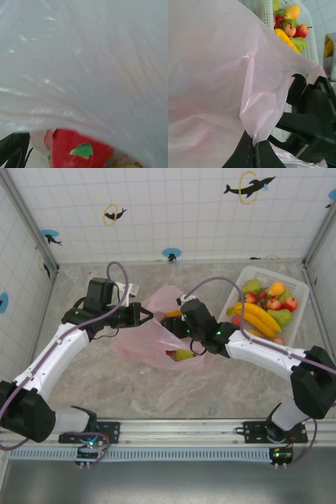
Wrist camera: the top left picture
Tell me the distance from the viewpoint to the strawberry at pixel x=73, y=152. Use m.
0.165 metres from the camera.
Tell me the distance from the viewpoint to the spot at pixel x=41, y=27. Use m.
0.389 metres from the camera.
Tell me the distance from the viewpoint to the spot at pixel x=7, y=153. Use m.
0.070 metres from the camera.
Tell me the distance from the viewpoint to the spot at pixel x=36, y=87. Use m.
0.315 metres from the camera.
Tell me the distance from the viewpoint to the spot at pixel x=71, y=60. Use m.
0.335 metres from the camera.
